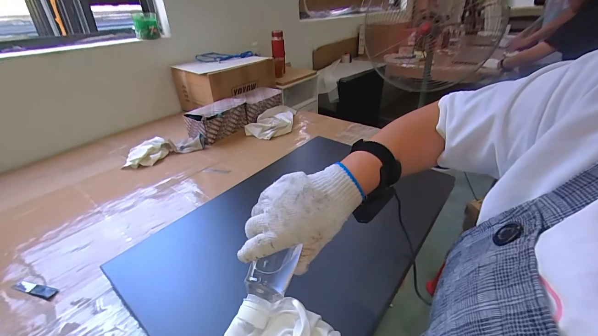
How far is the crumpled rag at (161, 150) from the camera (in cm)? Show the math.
Edge pixels: (122, 166), (204, 139)
Physical span across the view ≈ 34.0 cm
Apparent span = √((204 − 122)² + (166 − 139)²) = 86 px
Focal length ≈ 270 px
Distance from the camera = focal length × physical span ÷ apparent span = 270 × 34.0 ÷ 86 = 106.7 cm
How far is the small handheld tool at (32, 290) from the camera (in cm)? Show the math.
Edge pixels: (15, 284), (55, 295)
Physical span across the view ≈ 8.5 cm
Apparent span = √((55 − 15)² + (295 − 284)²) = 41 px
Distance from the camera = focal length × physical span ÷ apparent span = 270 × 8.5 ÷ 41 = 56.0 cm
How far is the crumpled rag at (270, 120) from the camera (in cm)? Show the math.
Edge pixels: (244, 130), (296, 112)
Physical span across the view ≈ 26.2 cm
Apparent span = √((296 − 244)² + (130 − 112)²) = 55 px
Distance from the camera = focal length × physical span ÷ apparent span = 270 × 26.2 ÷ 55 = 128.6 cm
